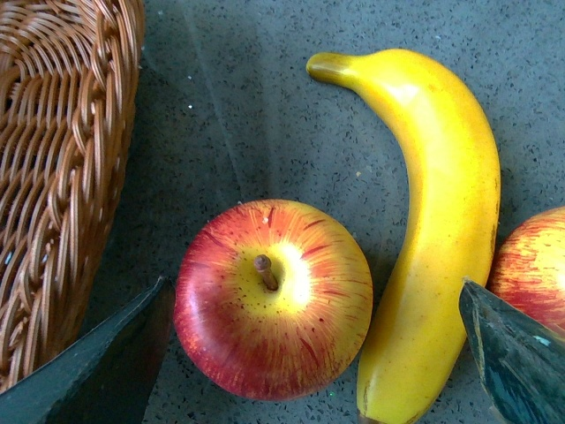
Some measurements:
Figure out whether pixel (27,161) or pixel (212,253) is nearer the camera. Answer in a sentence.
Of pixel (212,253) and pixel (27,161), the shallower in depth is pixel (212,253).

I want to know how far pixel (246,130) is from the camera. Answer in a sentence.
The picture puts pixel (246,130) at a depth of 0.203 metres.

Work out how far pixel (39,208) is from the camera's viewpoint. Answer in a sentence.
Measured from the camera, pixel (39,208) is 0.171 metres away.

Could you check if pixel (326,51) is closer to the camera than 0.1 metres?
No

